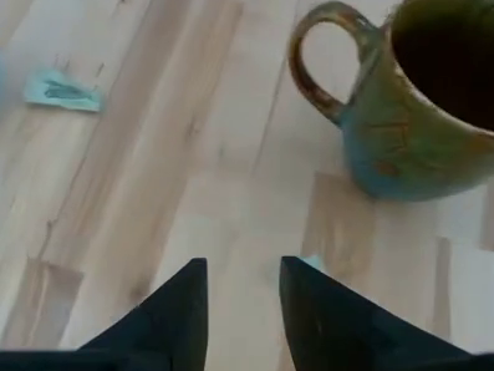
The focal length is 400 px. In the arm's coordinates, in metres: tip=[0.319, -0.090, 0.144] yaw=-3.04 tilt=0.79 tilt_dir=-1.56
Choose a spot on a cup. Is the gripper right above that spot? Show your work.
Cup: at (473, 90)
Spot straight below the gripper: (209, 339)
Error right in the image ≈ 0.153 m
Error up in the image ≈ 0.133 m
Image right, in the arm's axes = (cos(yaw), sin(yaw)) = (cos(-3.04), sin(-3.04)) = (-0.995, -0.101)
Image up, in the arm's axes = (-sin(yaw), cos(yaw)) = (0.101, -0.995)
Move = error right * image right + error up * image up = 0.153 * (-0.995, -0.101) + 0.133 * (0.101, -0.995) = (-0.139, -0.148) m
Target = tip + move = (0.319, -0.090) + (-0.139, -0.148) = (0.180, -0.238) m
Length of the move = sqrt((-0.139)^2 + (-0.148)^2) = 0.203 m
Lined up (within 0.02 m)? 0.203 >= 0.02, so no
